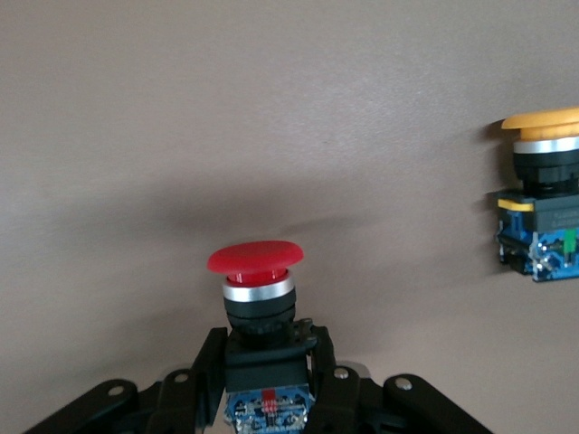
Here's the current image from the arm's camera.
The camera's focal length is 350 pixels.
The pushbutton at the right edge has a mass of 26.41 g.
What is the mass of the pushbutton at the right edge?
The pushbutton at the right edge has a mass of 26.41 g.
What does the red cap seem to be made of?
Plastic
Estimate the distance between the camera and the yellow-capped pushbutton seen at (541,194). Use centimetres. Roughly is fine. Digits only.
16
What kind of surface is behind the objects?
A plain, smooth greyish-beige surface
From where this photo was taken, how far away is the point at (331,81)? Use centimetres. Roughly is fine. Digits only.
17
How far is the point at (197,285) from me, looking through this camera? Use centimetres. Roughly is fine. Digits only.
19
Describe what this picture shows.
A black gripper reaches in from the bottom around a red mushroom-shaped pushbutton, with another pushbutton with a yellow-orange cap at the right edge, against a plain greyish surface.
